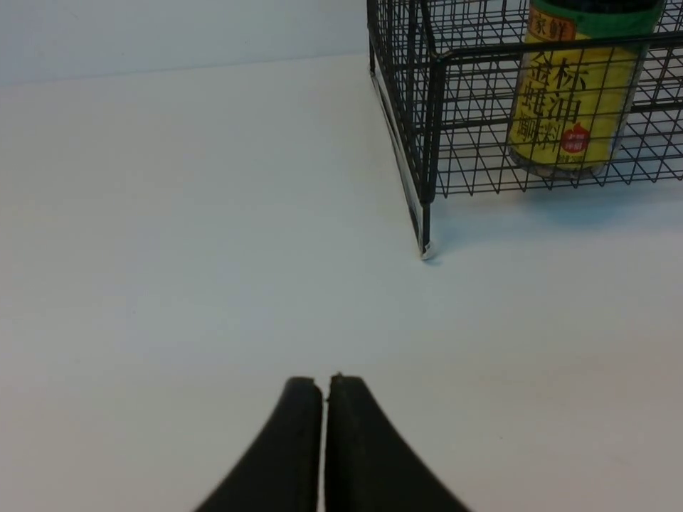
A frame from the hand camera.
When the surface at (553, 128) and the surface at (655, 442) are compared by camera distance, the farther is the surface at (553, 128).
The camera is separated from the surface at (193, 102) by 512 mm.
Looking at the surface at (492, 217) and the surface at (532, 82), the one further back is the surface at (492, 217).
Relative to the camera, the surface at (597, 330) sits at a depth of 319 mm.
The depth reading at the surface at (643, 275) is 348 mm.
